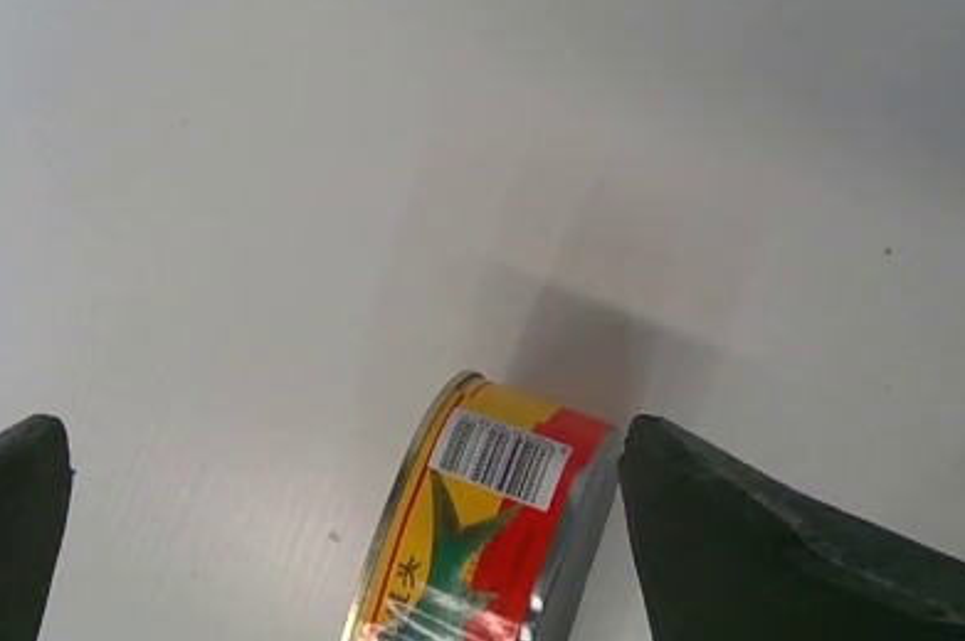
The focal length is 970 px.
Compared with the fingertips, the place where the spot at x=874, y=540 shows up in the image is lower.
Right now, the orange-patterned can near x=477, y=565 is 0.096 m from the gripper tips.
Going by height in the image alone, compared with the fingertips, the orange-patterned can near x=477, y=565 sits lower.
